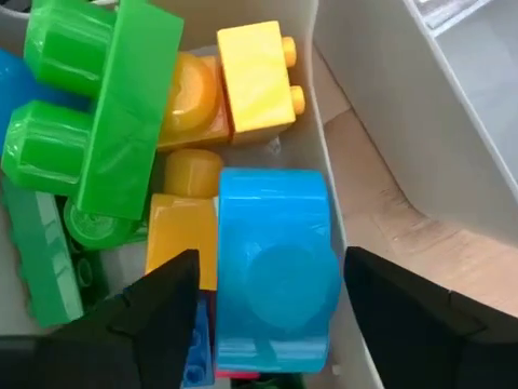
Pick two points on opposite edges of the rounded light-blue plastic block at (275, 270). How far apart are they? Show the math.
Physical size ≈ 3.4 cm
Edges: (218, 269), (339, 272)
Apparent size = sqrt((339 - 218)^2 + (272 - 269)^2) = 121 px
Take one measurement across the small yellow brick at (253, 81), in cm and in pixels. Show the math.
Physical size ≈ 1.9 cm
Edges: (226, 86), (287, 77)
Apparent size = sqrt((287 - 226)^2 + (86 - 77)^2) = 62 px
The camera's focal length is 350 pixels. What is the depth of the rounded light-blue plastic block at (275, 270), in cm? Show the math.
Depth = focal length * physical size / apparent size = 350 * 3.4 / 121 = 9.8 cm
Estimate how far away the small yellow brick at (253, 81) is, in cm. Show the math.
Depth = focal length * physical size / apparent size = 350 * 1.9 / 62 = 10.7 cm
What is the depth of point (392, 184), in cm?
17.9
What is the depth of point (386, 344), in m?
0.081
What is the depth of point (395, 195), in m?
0.179
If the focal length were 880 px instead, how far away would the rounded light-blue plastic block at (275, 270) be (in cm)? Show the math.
Depth = focal length * physical size / apparent size = 880 * 3.4 / 121 = 24.7 cm
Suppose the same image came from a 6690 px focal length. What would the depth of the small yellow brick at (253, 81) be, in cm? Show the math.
Depth = focal length * physical size / apparent size = 6690 * 1.9 / 62 = 205.0 cm
